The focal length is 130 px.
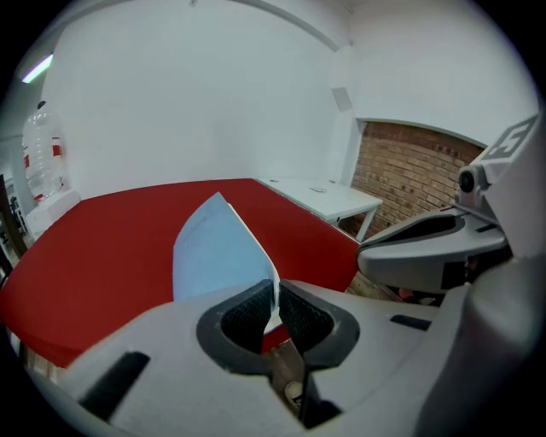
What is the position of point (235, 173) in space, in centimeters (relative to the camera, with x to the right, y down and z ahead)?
(-25.4, -29.1, 81.3)

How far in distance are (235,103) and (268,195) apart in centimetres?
61.4

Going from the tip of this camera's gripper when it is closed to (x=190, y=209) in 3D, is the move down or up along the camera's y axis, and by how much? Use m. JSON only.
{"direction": "up", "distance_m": 0.080}

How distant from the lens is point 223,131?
65.4 centimetres

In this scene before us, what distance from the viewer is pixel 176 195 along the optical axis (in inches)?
18.87

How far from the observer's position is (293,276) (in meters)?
0.211

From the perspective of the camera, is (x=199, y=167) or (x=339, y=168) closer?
(x=199, y=167)

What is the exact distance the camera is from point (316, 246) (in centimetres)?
29.3

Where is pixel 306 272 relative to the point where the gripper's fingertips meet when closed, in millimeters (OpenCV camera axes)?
(53, 48, 111)

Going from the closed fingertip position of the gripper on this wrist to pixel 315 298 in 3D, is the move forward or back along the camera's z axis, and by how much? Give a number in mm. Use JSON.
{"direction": "back", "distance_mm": 37}

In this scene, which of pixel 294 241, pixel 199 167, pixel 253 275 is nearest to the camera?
pixel 253 275

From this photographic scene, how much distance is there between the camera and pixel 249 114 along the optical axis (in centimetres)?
67.2

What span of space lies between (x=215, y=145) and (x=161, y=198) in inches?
17.21

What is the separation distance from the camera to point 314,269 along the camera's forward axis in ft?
0.756

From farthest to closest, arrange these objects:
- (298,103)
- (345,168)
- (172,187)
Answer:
(345,168)
(298,103)
(172,187)

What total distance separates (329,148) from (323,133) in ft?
0.542

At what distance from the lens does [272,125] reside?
76.9cm

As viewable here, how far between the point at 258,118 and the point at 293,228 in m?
0.771

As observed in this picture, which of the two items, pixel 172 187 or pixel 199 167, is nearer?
pixel 172 187

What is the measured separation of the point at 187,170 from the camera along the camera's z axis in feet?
2.151

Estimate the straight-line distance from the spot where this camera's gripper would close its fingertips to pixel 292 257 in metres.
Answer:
0.149

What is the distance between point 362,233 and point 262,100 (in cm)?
130.9

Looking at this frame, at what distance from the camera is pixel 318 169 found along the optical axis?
1.143m

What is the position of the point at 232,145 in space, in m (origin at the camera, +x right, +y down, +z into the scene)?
(-0.253, -0.447, 0.720)

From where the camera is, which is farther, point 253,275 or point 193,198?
point 193,198

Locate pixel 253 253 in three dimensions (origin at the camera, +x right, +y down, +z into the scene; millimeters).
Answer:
(-20, 37, 130)

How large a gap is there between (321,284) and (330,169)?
1.268m
